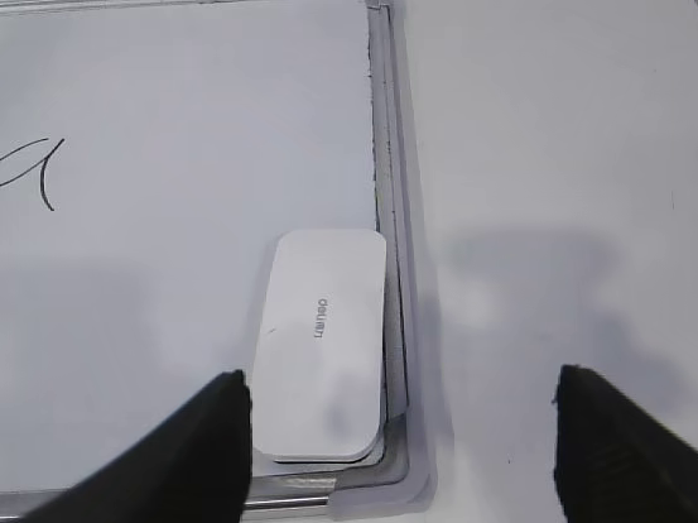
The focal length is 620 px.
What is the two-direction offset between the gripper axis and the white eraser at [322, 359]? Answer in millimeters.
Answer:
36 millimeters to the left / 87 millimeters down
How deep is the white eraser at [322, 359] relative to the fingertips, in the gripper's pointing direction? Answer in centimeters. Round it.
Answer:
16 centimeters
